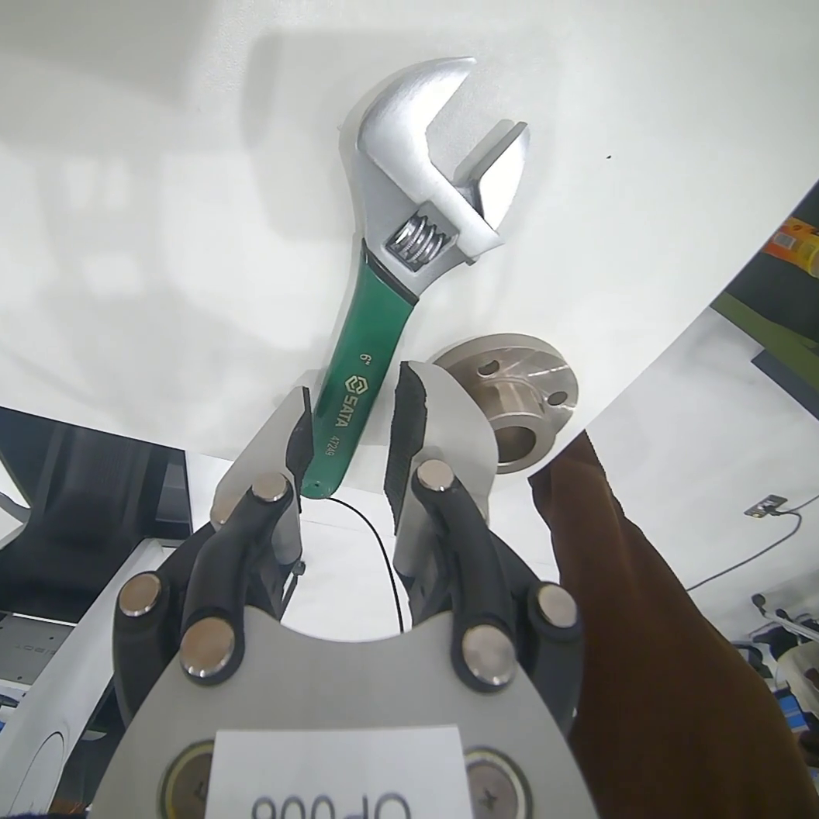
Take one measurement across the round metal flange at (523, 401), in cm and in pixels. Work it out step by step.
Real span ~ 4.4 cm
Edges: (484, 336), (551, 448)
Span in the image = sqrt((551 - 484)**2 + (448 - 336)**2) = 131 px
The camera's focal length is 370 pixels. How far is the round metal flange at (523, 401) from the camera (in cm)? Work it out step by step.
Depth = focal length * real span / span in the image = 370 * 4.4 / 131 = 12.4 cm
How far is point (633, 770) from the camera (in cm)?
29.3
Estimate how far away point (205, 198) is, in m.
0.096
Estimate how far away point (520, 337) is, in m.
0.119
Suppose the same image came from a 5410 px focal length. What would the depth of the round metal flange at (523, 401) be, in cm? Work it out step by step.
Depth = focal length * real span / span in the image = 5410 * 4.4 / 131 = 181.7 cm
